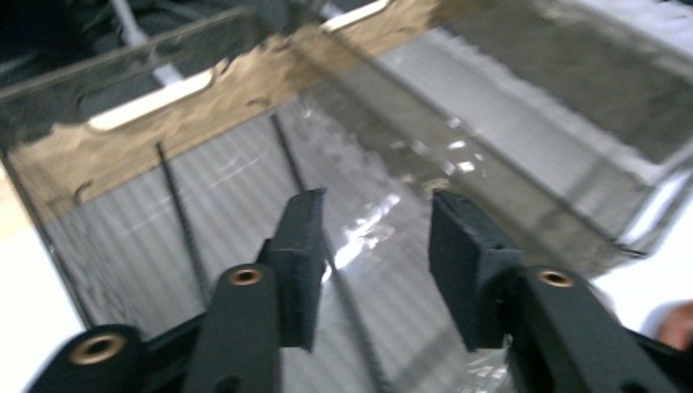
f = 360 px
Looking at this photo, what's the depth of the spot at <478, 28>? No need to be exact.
about 0.33 meters

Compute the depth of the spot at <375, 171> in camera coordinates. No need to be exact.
about 0.25 meters

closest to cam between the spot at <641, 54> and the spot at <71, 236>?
the spot at <71, 236>

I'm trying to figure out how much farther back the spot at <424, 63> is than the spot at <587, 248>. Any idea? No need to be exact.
about 0.17 meters

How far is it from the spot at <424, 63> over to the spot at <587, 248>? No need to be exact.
about 0.23 meters

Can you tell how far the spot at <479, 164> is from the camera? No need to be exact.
about 0.18 meters

